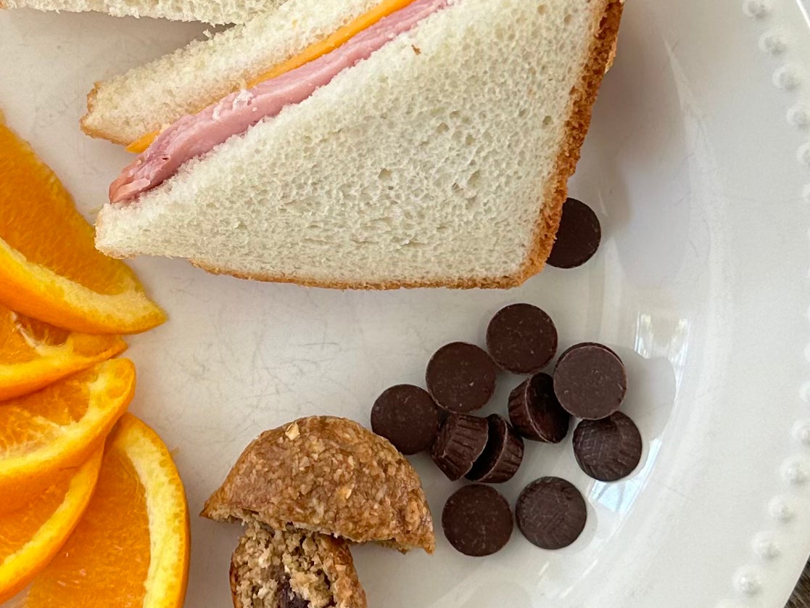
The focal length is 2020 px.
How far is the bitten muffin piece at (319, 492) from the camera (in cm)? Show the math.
Endpoints: (205, 502), (435, 541)
Real size ≈ 5.0 cm
Apparent size = √((435 − 205)² + (541 − 502)²) = 233 px
Distance = focal length × real size / apparent size = 2020 × 5.0 / 233 = 43.3 cm
